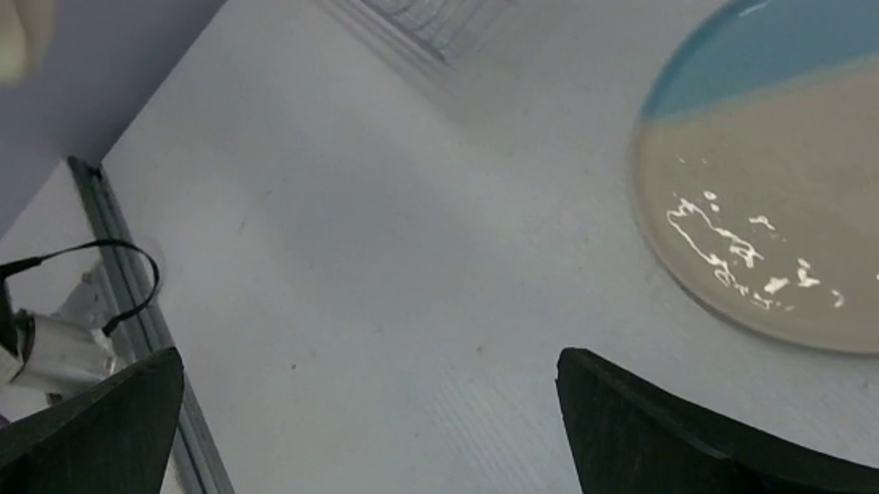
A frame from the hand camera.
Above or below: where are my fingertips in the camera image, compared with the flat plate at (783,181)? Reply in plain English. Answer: In the camera image, the fingertips are below the flat plate at (783,181).
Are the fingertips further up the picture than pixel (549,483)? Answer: Yes.
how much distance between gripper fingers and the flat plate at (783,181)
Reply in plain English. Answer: About 271 millimeters.
